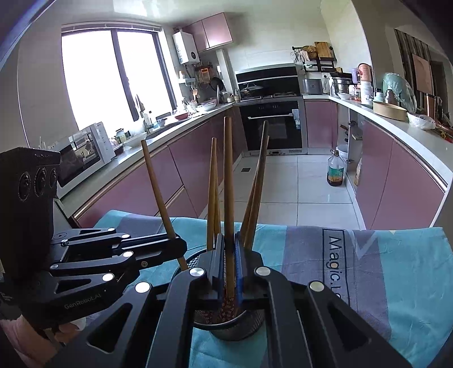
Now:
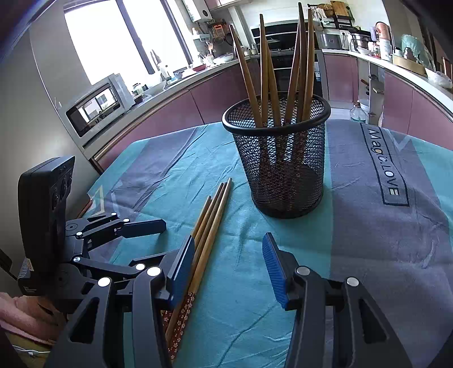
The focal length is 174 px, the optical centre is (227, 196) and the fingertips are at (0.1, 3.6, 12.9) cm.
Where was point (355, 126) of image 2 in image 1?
[316, 235]
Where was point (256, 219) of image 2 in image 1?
[206, 338]
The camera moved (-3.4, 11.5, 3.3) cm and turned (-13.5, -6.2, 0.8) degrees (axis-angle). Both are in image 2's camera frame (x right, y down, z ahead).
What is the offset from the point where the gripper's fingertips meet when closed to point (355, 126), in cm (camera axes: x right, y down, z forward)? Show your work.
Same point in image 1: (316, 235)
Lens distortion: too large to triangulate
Estimated depth ≈ 20.9 cm
Right of the camera ≈ 20.6 cm
Down from the camera ≈ -11.2 cm
Offset = (right, down, depth) - fingertips = (20.6, -11.2, 20.9) - (0.1, 3.6, 12.9) = (20.5, -14.8, 8.0) cm
Between the fingers? no
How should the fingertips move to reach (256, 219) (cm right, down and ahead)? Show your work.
Same point in image 1: (206, 338)
Lens distortion: too large to triangulate
Estimated depth ≈ 17.4 cm
Right of the camera = (x - centre x) × depth / focal length = (256 - 227) × 17.4 / 174 = 2.9 cm
Down from the camera = (y - centre y) × depth / focal length = (219 - 196) × 17.4 / 174 = 2.3 cm
Offset = (right, down, depth) - fingertips = (2.9, 2.3, 17.4) - (0.1, 3.6, 12.9) = (2.8, -1.3, 4.5) cm
Between the fingers? no
